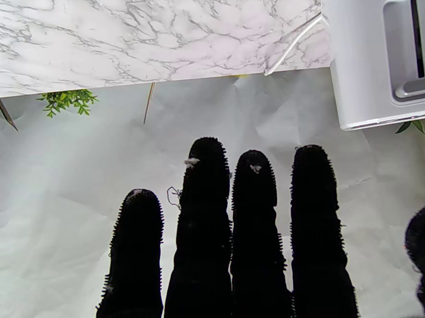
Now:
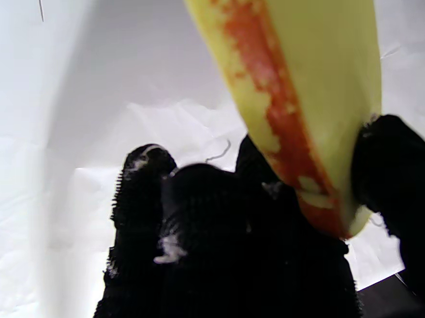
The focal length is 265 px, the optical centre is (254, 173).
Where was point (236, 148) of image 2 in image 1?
hidden
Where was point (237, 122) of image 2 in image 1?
hidden
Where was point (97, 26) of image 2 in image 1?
[180, 133]
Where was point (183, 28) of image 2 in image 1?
[242, 143]
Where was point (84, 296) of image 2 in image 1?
out of view
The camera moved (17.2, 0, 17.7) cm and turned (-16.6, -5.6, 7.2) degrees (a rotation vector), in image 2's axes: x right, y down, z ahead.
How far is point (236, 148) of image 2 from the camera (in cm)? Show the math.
Match in image 1: hidden, so can't triangulate
Estimated depth ≈ 62.4 cm
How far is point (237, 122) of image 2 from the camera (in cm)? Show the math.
Match in image 1: hidden, so can't triangulate
Estimated depth ≈ 61.5 cm
